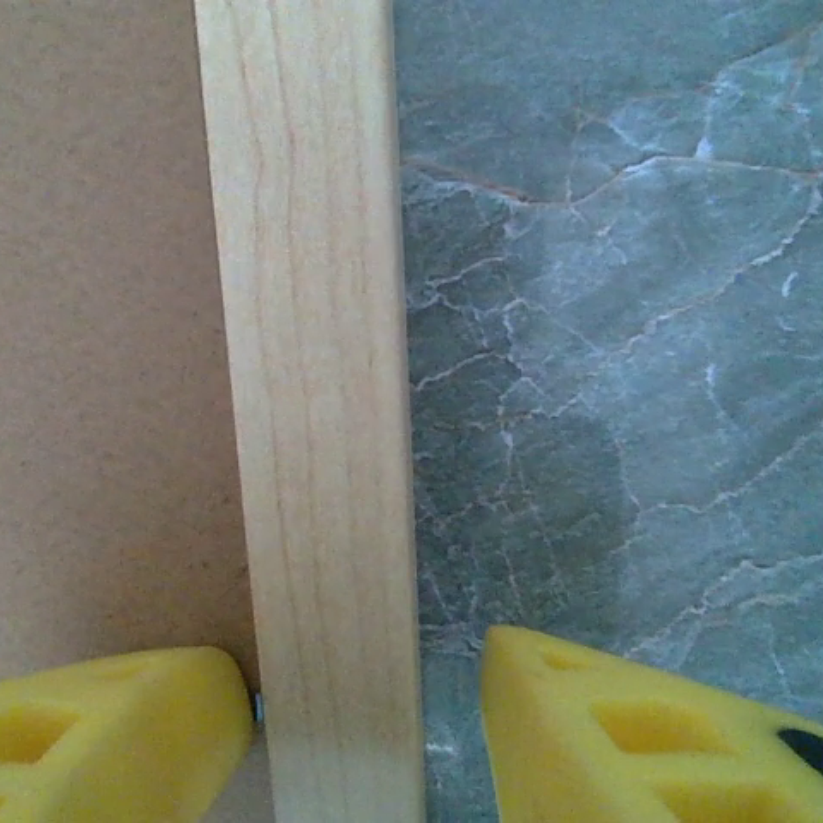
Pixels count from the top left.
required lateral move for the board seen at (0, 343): left
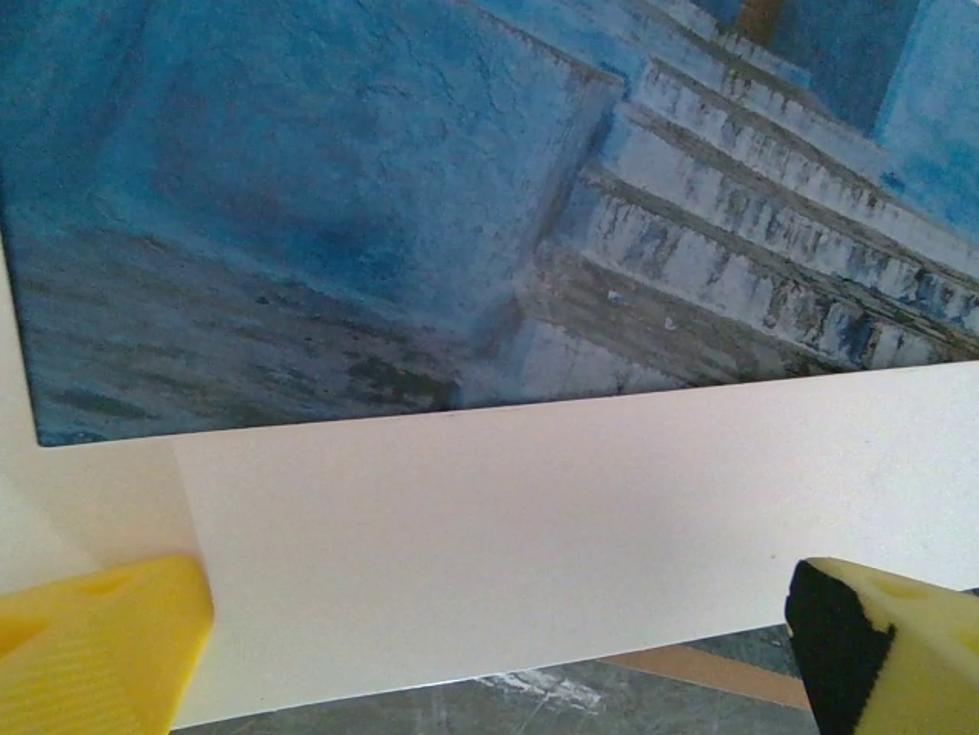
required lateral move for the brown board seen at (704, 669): right
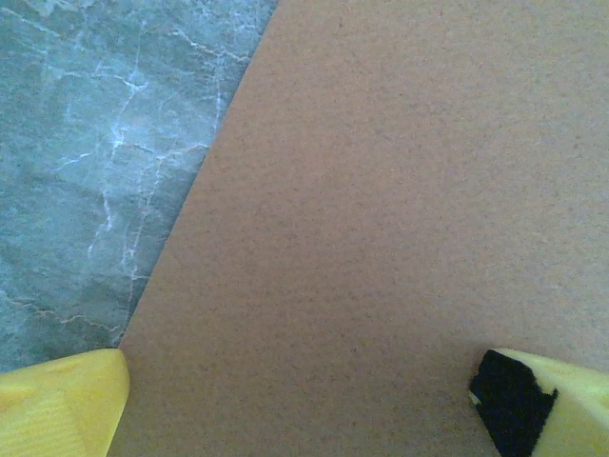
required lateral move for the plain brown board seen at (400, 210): right
